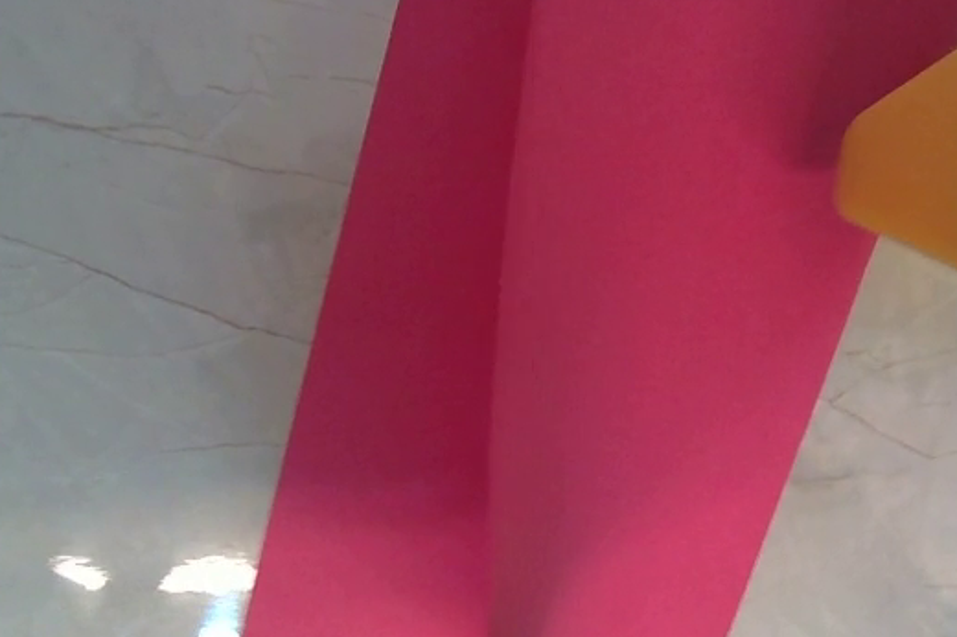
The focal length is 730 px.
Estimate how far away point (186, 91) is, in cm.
10.4
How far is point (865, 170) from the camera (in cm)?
11.0
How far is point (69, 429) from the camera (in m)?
0.111
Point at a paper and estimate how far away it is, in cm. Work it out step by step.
Location: (595, 435)
Edges: (336, 259), (797, 440)
Apparent span = sqrt((797 - 336)**2 + (440 - 259)**2) = 495 px
Physical span ~ 9.4 cm
Distance = focal length * physical span / apparent span = 730 * 9.4 / 495 = 13.9 cm
